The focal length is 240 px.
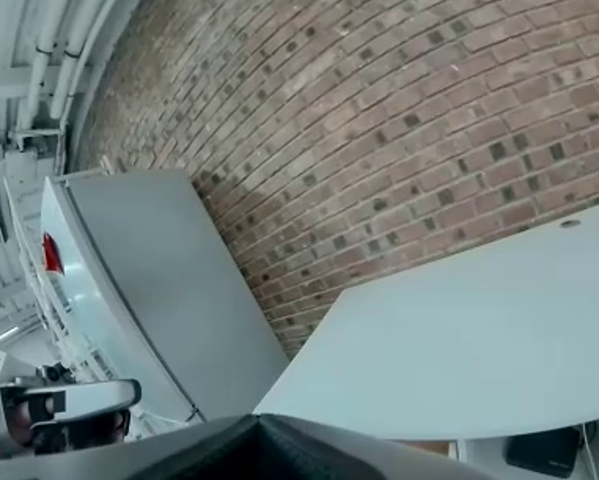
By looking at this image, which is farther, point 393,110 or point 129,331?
point 393,110

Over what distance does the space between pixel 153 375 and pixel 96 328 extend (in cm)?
32.0

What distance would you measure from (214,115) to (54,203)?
0.68 meters

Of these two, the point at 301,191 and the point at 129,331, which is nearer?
the point at 129,331

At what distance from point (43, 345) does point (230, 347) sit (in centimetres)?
426.0

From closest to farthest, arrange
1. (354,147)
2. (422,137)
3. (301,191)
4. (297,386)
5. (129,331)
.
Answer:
(297,386)
(129,331)
(422,137)
(354,147)
(301,191)

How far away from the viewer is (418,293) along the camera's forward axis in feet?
1.91

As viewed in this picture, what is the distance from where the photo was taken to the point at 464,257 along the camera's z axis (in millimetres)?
649

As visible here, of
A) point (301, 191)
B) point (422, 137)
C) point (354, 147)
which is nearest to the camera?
point (422, 137)

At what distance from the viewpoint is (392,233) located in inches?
30.47

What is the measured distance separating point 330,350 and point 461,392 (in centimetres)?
30.1

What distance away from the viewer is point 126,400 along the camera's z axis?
13.9cm

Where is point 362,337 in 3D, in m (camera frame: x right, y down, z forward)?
(0.147, 0.213, 0.503)

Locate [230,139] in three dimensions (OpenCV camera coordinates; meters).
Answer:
(-0.264, -0.412, 0.927)

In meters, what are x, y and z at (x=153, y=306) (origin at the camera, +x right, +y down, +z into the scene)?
(-0.438, 0.184, 0.607)

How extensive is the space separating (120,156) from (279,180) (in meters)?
1.13

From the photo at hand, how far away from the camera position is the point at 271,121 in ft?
2.77

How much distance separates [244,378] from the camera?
758 mm

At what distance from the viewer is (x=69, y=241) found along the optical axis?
503 millimetres

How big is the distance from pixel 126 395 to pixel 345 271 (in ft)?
2.61

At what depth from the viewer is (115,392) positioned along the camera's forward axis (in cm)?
13.7

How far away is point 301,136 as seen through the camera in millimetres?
817
